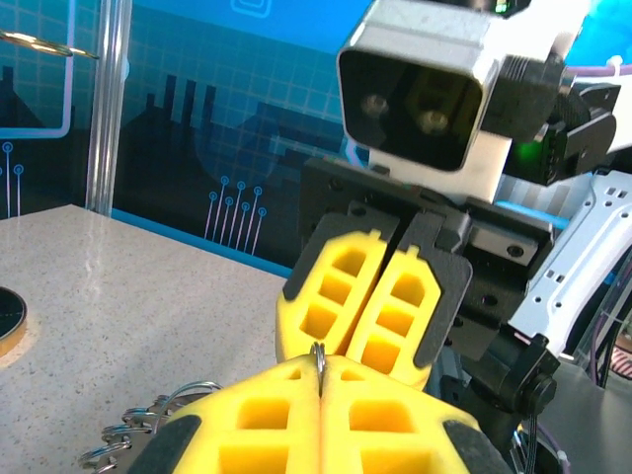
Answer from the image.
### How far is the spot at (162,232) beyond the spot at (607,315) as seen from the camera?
169 mm

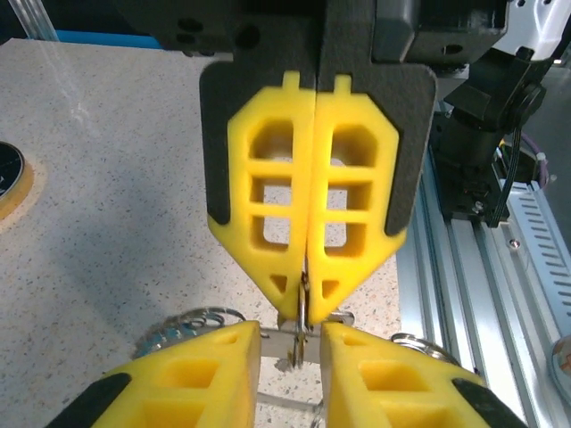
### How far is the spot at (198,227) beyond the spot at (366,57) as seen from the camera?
295 mm

